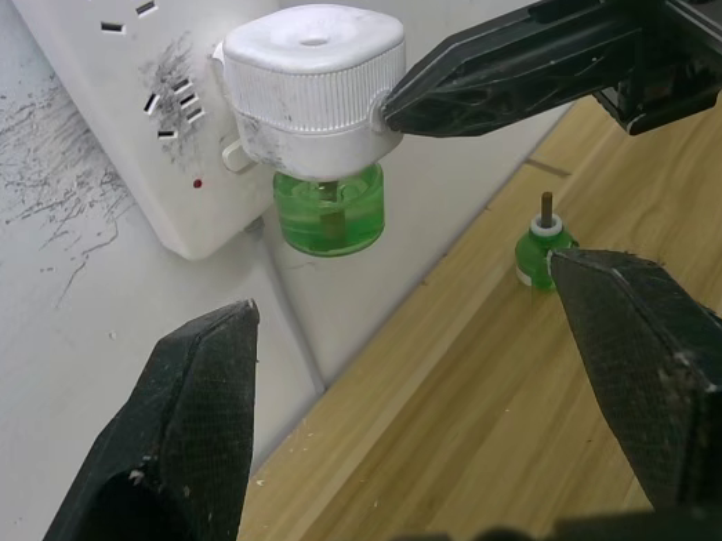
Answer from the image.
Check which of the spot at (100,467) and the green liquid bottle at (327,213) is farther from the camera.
green liquid bottle at (327,213)
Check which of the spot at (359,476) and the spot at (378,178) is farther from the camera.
spot at (359,476)
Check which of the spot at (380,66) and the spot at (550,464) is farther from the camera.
spot at (550,464)
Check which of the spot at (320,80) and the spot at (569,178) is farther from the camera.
spot at (569,178)
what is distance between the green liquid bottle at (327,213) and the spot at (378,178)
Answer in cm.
2.4
